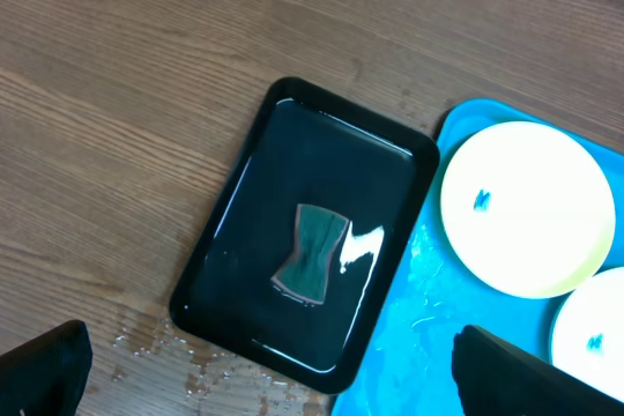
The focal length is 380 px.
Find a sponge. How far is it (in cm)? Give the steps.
Location: (307, 251)
Opposite edges: (295, 296), (325, 208)
Size in pixels = √((325 − 295)² + (296 − 208)²) = 93 px
Real size ≈ 9.6 cm
Distance from the camera = focal length × real size / size in pixels = 380 × 9.6 / 93 = 39.2 cm
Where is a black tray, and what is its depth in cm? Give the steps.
Location: (249, 231)
Opposite edges: (252, 361), (365, 109)
Size in pixels = √((365 − 252)² + (361 − 109)²) = 276 px
Real size ≈ 27.9 cm
Distance from the camera = focal length × real size / size in pixels = 380 × 27.9 / 276 = 38.4 cm
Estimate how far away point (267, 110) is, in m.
0.40
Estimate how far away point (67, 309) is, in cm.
37.8
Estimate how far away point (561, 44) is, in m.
0.44
